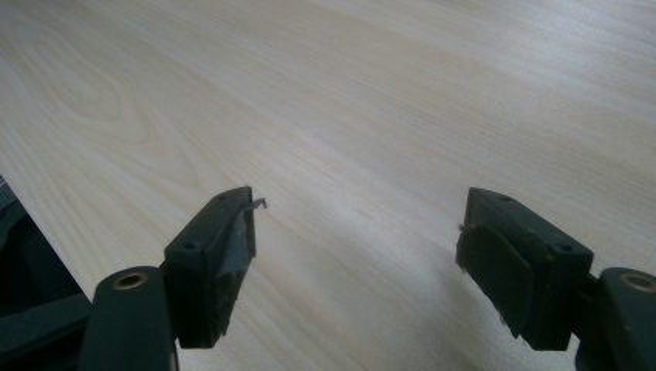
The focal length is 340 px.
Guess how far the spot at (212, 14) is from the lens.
215mm
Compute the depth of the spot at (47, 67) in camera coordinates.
220mm
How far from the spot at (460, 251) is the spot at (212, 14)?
205mm
